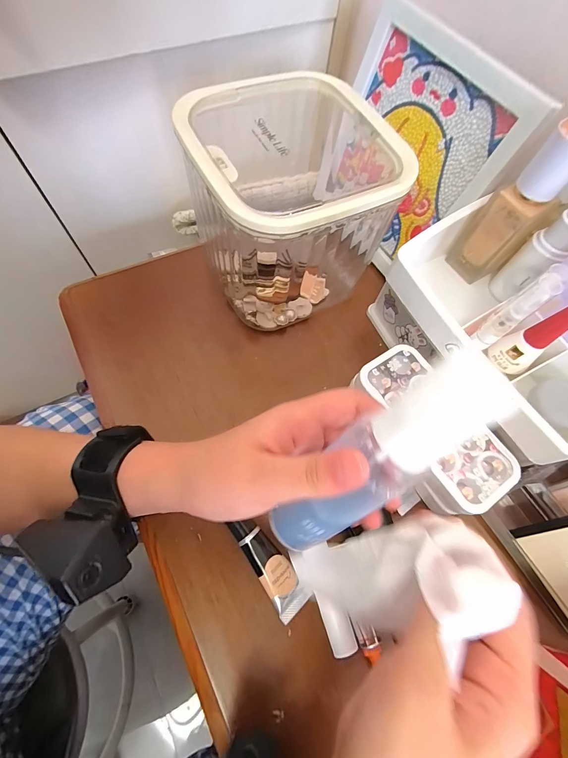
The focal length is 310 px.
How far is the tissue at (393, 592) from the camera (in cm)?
16.4
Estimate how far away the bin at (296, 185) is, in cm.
27.9
